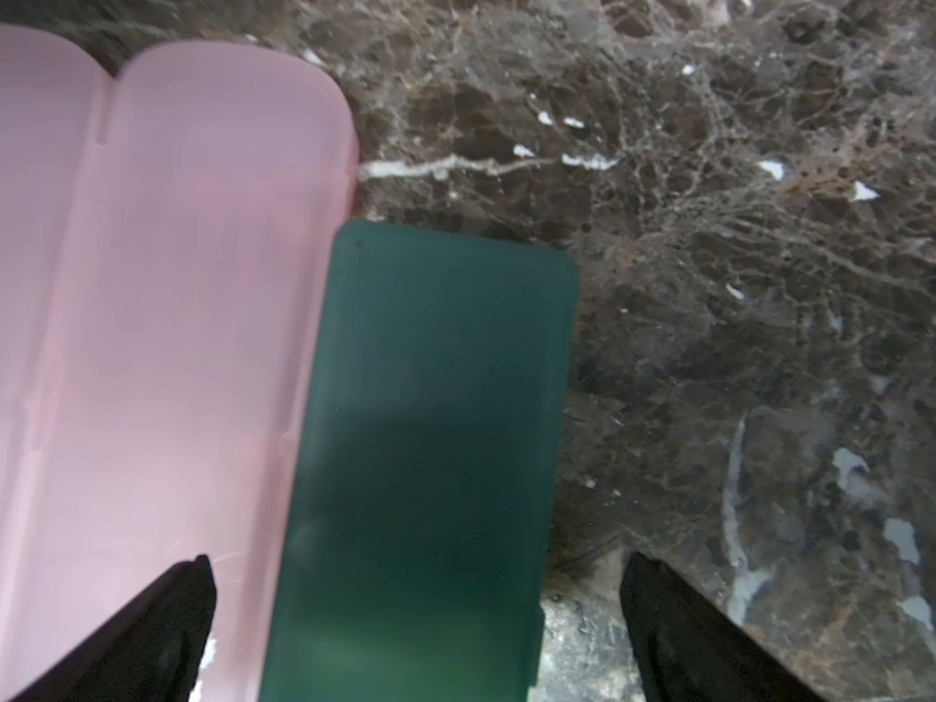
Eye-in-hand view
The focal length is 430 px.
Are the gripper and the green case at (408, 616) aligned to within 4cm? yes
